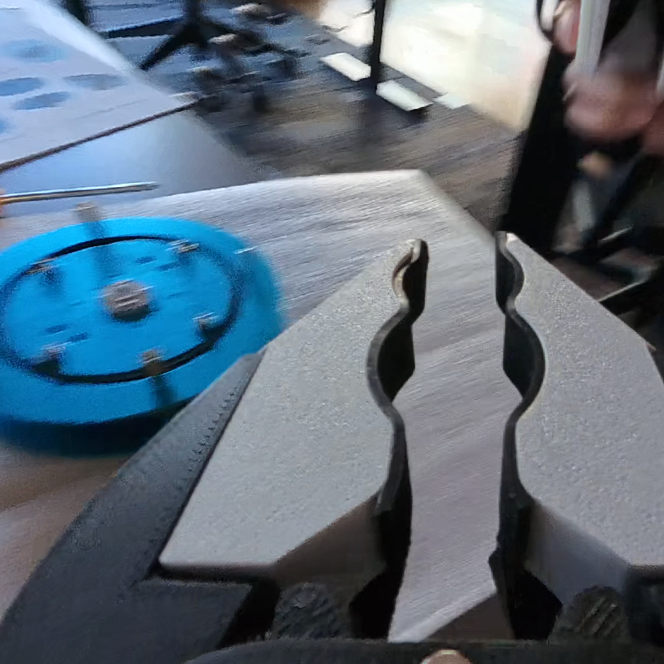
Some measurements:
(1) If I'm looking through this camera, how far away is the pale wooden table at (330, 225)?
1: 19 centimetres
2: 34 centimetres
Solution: 2
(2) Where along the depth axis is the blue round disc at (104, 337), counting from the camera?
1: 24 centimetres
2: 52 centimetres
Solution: 1
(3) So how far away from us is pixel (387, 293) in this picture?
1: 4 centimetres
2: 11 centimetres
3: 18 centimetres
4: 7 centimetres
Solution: 2
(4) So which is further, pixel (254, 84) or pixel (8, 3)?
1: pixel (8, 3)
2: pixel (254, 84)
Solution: 2
